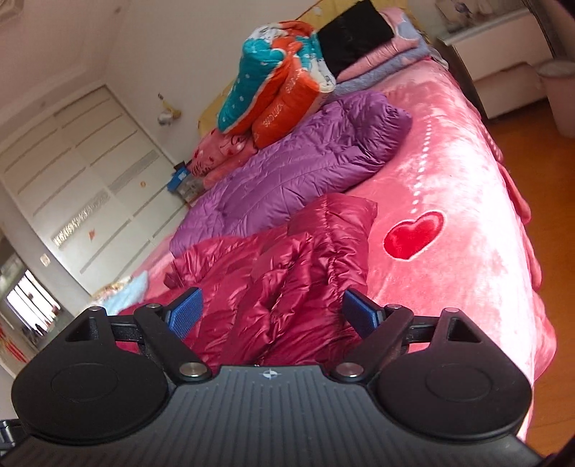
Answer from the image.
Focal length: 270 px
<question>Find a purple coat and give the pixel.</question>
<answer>(306, 158)</answer>
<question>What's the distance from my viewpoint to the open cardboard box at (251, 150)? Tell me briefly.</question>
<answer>No open cardboard box in view, so I can't say.</answer>
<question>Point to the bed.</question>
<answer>(467, 172)</answer>
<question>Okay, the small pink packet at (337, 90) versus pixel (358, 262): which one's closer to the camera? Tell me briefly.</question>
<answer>I can't see the small pink packet here.</answer>
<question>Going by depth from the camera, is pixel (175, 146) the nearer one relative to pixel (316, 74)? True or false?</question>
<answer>false</answer>
